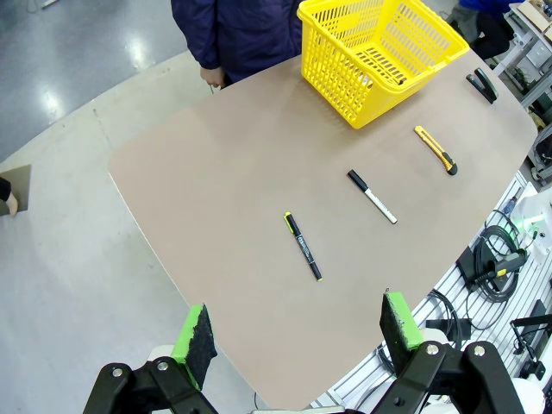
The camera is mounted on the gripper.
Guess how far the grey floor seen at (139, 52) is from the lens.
5.8 ft
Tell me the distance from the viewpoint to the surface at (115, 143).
5.0 ft
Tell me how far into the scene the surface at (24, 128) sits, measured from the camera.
4.8 ft
